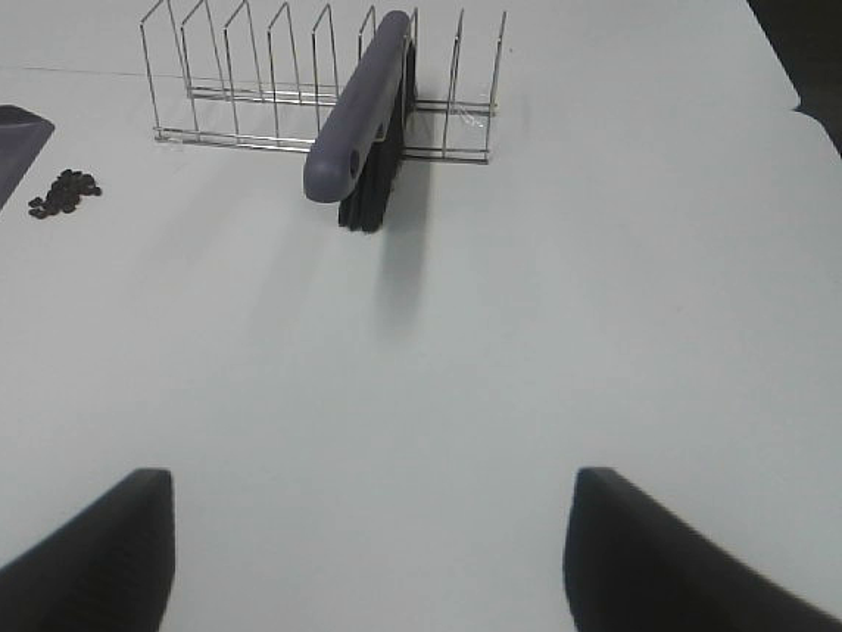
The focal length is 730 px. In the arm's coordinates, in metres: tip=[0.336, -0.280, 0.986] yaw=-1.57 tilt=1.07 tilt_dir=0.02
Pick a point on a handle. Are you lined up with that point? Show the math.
Handle: at (359, 117)
Going straight down, the gripper lands: below the image
Gap right in the image ≈ -0.005 m
Gap up in the image ≈ 0.334 m
Image right, in the arm's axes = (cos(yaw), sin(yaw)) = (cos(-1.57), sin(-1.57)) = (0.001, -1.000)
Image up, in the arm's axes = (-sin(yaw), cos(yaw)) = (1.000, 0.001)
Move = gap right × image right + gap up × image up = -0.005 × (0.001, -1.000) + 0.334 × (1.000, 0.001) = (0.334, 0.005) m
Goal = tip + move = (0.336, -0.280) + (0.334, 0.005) = (0.670, -0.275) m
Distance to move = √(0.334² + 0.005²) = 0.334 m
Lined up (within 0.02 m)? 0.334 ≥ 0.02, so no
